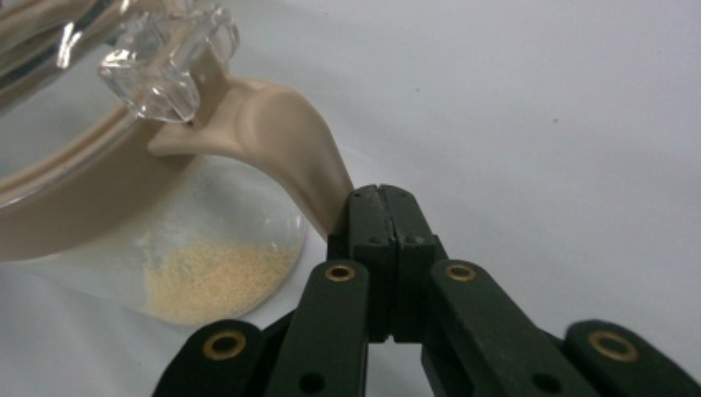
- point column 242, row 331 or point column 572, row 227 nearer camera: point column 242, row 331
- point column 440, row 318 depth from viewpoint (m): 0.06
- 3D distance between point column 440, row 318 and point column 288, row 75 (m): 0.18
